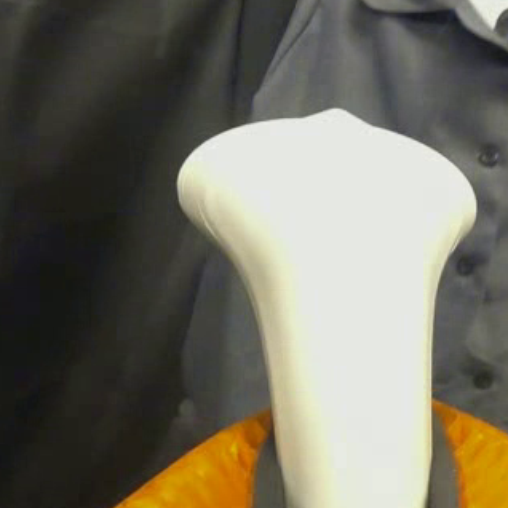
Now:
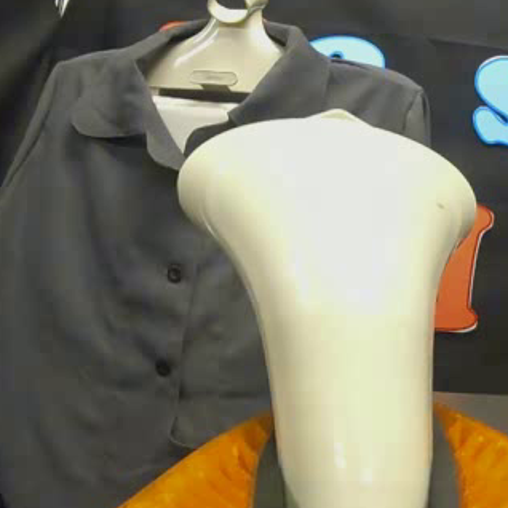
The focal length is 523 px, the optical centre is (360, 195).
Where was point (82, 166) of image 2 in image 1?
[373, 41]
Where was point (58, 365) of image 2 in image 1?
hidden
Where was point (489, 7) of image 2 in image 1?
out of view
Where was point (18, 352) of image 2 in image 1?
hidden
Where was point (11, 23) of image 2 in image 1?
out of view
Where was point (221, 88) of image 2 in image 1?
out of view
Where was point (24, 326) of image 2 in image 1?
hidden
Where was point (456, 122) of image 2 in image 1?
out of view
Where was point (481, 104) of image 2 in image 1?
out of view
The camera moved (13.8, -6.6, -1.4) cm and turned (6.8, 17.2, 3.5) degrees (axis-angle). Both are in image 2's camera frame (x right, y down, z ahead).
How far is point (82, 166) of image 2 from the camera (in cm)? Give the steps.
Same point in image 1: (373, 41)
Lens distortion: too large to triangulate
Depth ≈ 45.6 cm
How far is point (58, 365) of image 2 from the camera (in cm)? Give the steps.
Same point in image 1: hidden, so can't triangulate
Depth ≈ 40.8 cm
